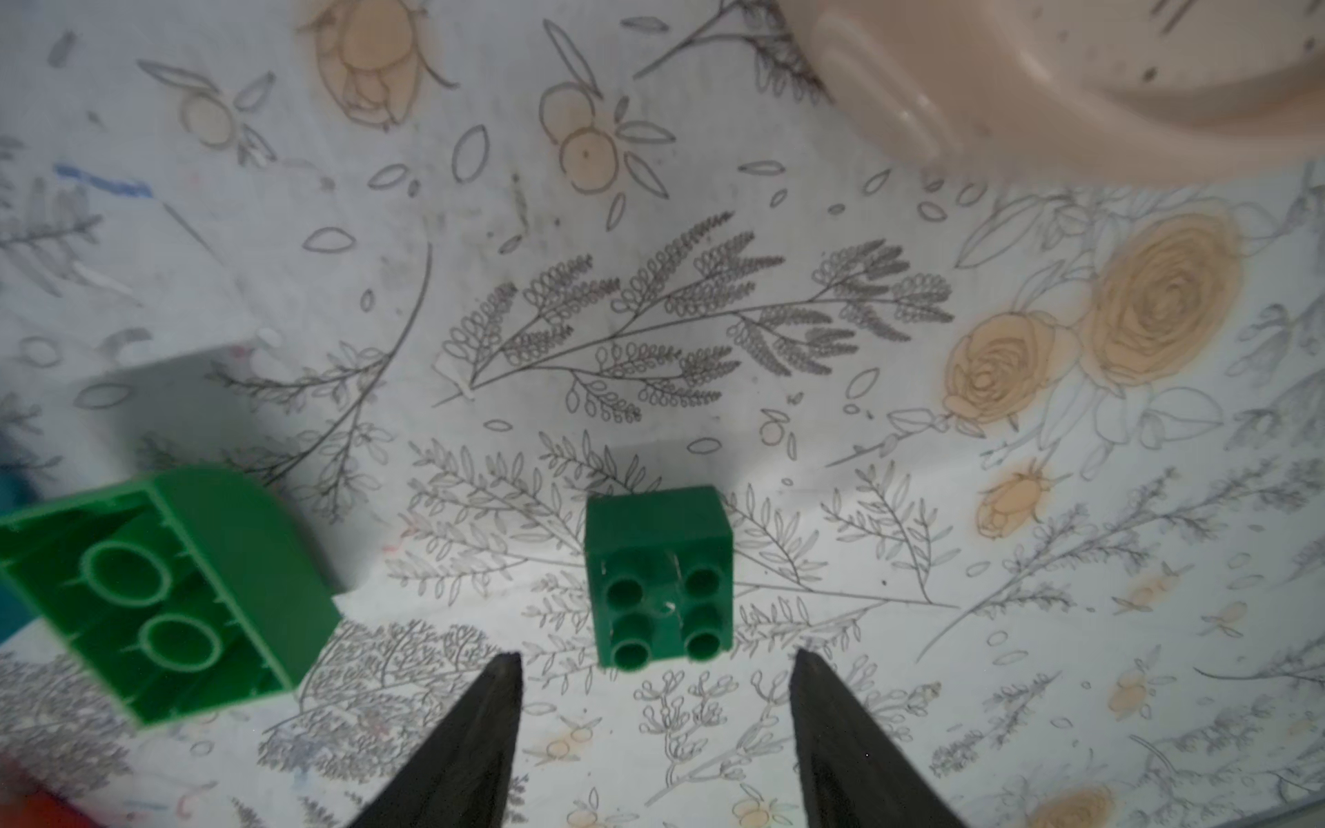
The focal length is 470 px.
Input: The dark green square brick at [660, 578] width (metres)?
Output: 0.03 m
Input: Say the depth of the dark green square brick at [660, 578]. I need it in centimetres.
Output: 10 cm
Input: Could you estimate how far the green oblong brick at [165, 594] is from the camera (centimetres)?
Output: 9 cm
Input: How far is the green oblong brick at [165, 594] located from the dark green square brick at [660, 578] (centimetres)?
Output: 9 cm
